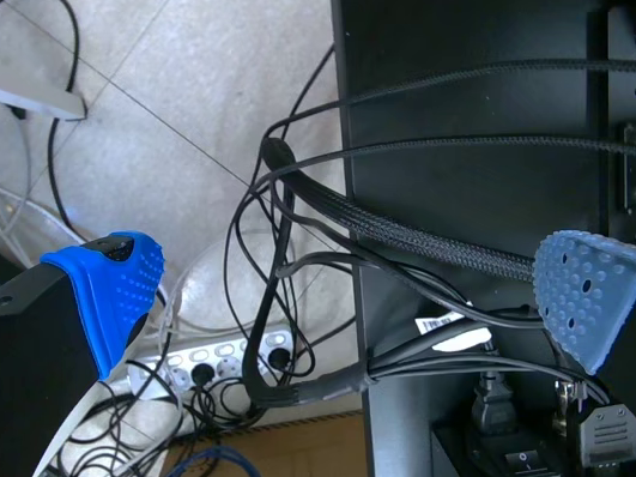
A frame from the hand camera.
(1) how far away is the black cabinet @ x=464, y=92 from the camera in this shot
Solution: 28.2 cm
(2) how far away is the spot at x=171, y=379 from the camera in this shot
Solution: 79.2 cm
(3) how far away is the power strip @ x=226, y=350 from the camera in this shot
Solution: 79.1 cm
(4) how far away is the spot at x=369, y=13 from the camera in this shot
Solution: 27.3 cm
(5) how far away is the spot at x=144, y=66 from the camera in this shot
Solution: 78.3 cm
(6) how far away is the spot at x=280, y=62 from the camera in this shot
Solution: 79.9 cm
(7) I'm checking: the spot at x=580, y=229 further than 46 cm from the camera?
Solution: no
